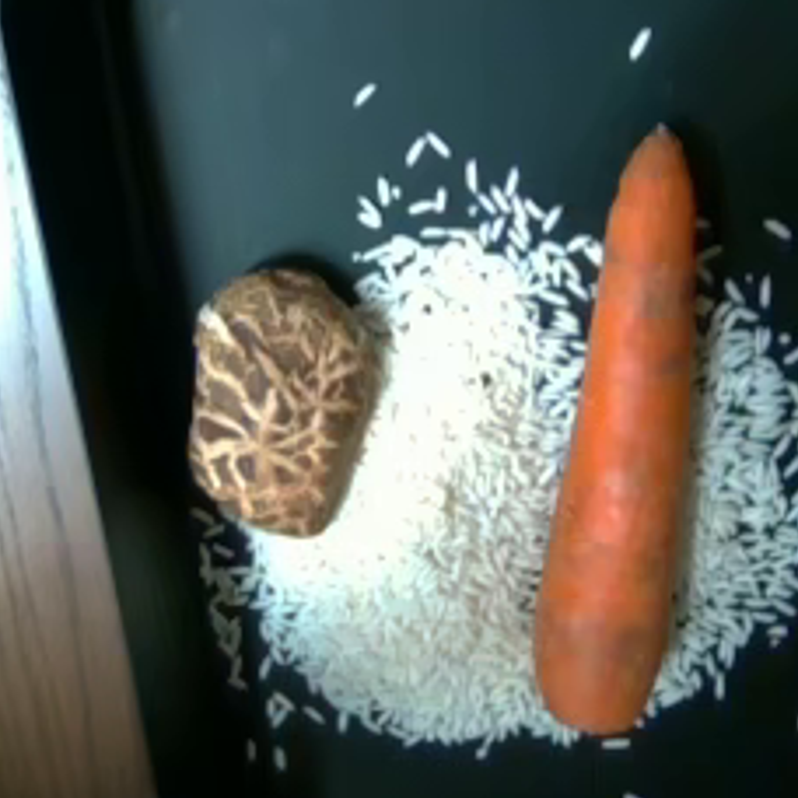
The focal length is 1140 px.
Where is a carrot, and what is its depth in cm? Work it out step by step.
Position in the image: (607, 568)
Edges: (591, 729), (658, 131)
Apparent span = sqrt((658 - 591)^2 + (729 - 131)^2) = 602 px
Actual span ≈ 13.6 cm
Depth = focal length * actual span / apparent span = 1140 * 13.6 / 602 = 25.8 cm
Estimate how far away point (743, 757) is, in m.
0.286
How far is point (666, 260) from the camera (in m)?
0.242
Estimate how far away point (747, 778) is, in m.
0.287
